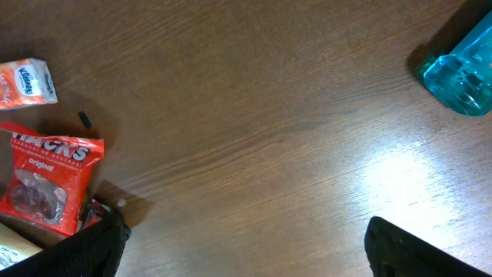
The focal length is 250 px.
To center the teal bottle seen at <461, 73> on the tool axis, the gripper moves 23.5 centimeters to the right and 2.3 centimeters up.
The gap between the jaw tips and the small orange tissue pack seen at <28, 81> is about 33.8 centimeters.
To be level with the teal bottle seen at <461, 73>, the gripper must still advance 20.3 centimeters.
